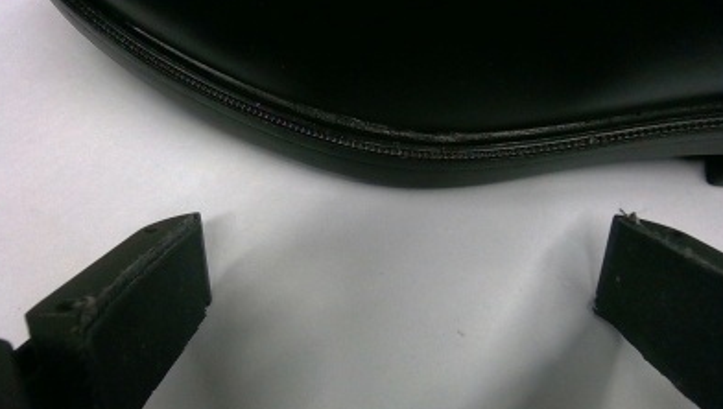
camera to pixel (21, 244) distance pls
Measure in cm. 11.6
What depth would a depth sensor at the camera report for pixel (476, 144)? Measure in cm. 10.3
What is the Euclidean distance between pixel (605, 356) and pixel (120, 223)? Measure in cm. 13.7
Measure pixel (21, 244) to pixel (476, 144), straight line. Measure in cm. 13.1
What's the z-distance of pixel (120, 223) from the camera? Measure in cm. 11.7
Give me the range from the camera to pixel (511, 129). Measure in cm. 10.1
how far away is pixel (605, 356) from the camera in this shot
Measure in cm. 9.9
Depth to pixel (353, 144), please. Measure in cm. 10.5
